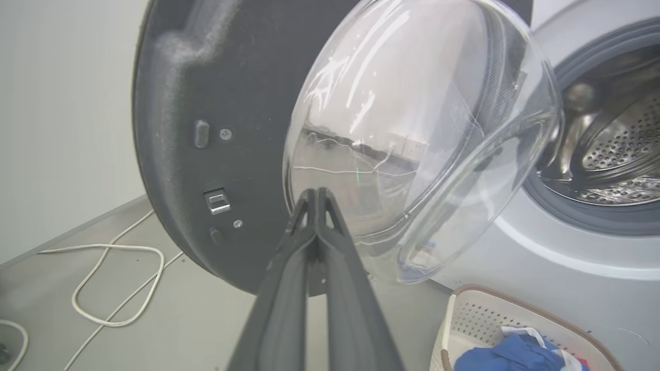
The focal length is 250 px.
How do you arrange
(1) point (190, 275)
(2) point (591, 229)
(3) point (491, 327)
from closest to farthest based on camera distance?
1. (2) point (591, 229)
2. (3) point (491, 327)
3. (1) point (190, 275)

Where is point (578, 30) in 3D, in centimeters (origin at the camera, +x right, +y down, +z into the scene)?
(36.2, -21.4, 33.6)

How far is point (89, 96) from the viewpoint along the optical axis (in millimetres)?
588

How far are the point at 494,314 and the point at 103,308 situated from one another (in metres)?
0.89

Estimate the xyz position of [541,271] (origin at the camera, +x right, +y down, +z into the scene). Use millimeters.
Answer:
(437, 188, 495)

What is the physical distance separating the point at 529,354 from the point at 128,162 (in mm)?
1076

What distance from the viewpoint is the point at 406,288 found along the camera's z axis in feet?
2.16

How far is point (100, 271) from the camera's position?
662mm

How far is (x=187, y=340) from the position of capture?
0.53m

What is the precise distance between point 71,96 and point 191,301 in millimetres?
561

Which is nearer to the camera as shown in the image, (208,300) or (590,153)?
(590,153)

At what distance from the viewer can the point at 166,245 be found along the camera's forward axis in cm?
74.4

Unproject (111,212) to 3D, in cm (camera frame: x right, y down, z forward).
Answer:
(-66.3, 10.1, 76.2)

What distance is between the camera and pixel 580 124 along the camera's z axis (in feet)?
1.30

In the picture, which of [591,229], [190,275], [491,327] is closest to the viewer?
[591,229]

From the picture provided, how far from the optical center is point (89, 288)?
24.44 inches

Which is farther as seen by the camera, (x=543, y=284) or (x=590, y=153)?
(x=543, y=284)

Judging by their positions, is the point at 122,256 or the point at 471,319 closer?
the point at 471,319

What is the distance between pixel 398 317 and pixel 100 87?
0.92 metres

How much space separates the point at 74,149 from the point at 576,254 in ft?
3.77

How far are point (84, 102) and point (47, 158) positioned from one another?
0.16 meters

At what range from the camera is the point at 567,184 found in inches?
17.33

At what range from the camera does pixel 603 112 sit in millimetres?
372
